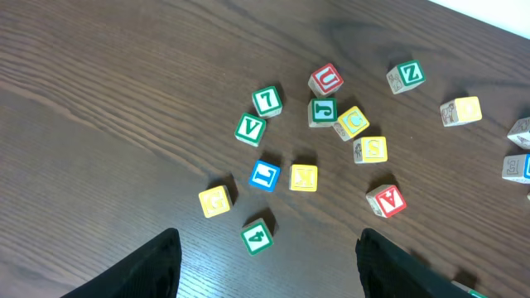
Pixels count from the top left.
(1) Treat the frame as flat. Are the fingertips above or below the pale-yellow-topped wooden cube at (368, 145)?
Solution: The fingertips appear below the pale-yellow-topped wooden cube at (368, 145) in the frame.
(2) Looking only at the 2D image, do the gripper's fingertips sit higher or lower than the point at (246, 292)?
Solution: In the 2D image, the gripper's fingertips appear higher than the point at (246, 292).
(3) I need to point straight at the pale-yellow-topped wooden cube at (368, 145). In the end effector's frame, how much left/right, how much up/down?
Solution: To line the gripper up with the pale-yellow-topped wooden cube at (368, 145) in its own frame, it should move 12 cm right and 7 cm down.
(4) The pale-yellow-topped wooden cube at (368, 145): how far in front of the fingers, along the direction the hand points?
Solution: Roughly 22 cm ahead of the tips.
